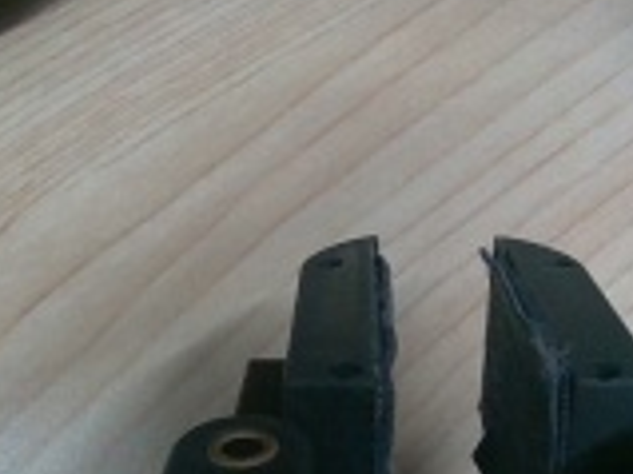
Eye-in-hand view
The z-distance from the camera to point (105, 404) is 0.123 m.
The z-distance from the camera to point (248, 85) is 0.148 m.
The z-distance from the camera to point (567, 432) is 0.073 m.
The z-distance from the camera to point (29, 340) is 0.127 m.
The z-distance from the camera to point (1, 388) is 0.124 m.
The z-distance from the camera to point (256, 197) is 0.139 m.
